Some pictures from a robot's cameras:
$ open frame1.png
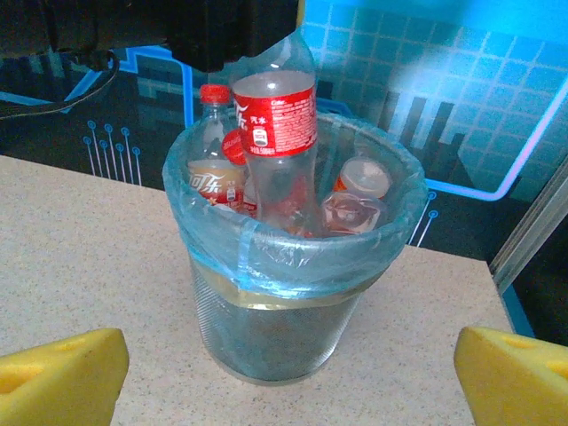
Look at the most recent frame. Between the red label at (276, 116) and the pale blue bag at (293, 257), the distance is 10.4 centimetres.
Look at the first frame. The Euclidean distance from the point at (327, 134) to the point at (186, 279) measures 32.9 centimetres.
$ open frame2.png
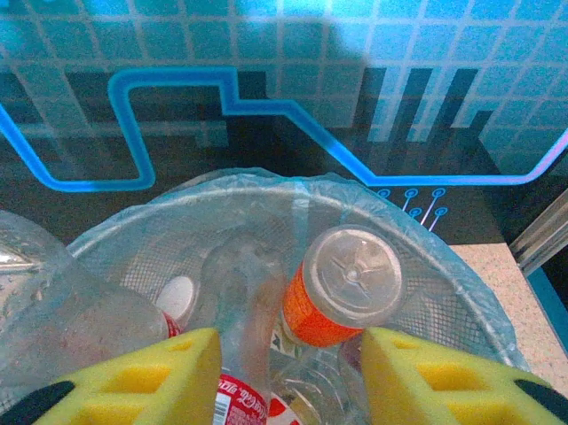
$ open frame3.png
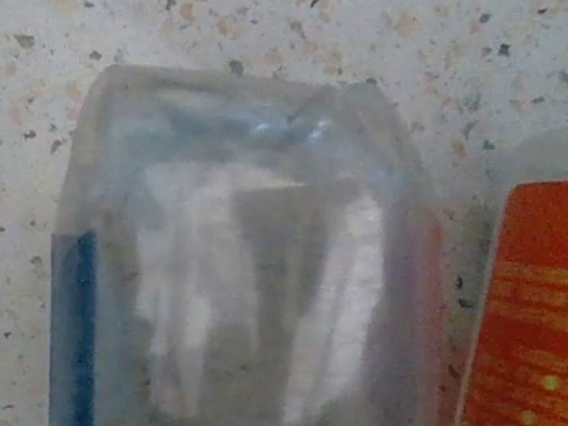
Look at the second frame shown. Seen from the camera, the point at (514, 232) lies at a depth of 53.3 centimetres.
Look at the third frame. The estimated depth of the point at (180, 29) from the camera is 12.4 centimetres.
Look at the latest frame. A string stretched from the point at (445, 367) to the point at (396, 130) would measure 5.0 centimetres.
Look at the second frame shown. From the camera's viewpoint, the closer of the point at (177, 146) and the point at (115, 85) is the point at (115, 85).
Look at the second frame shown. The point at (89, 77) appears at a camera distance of 30.2 centimetres.
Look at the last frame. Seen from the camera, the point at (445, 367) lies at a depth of 13.5 centimetres.
